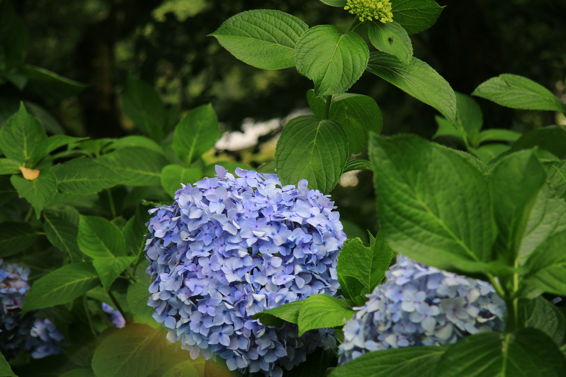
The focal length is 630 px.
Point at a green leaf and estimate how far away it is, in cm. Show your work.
Position in the image: (432, 203)
Edge pixels: (375, 135), (483, 267)
Size in the image = sqrt((483 - 375)^2 + (267 - 135)^2) = 171 px
Physical size: about 14.0 cm
Depth = focal length * physical size / size in the image = 630 * 14.0 / 171 = 51.6 cm
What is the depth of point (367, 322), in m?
0.57
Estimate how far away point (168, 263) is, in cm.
67.0
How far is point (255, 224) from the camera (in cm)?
65.7
